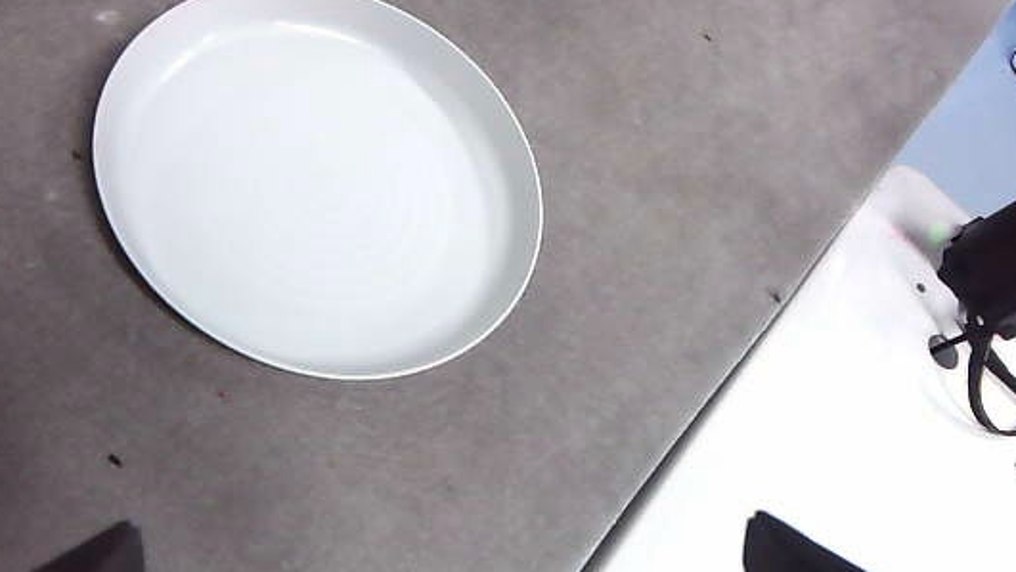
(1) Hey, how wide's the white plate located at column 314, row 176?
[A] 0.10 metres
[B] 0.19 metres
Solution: B
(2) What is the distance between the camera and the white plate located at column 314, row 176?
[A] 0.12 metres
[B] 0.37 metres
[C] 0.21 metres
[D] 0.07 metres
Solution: B
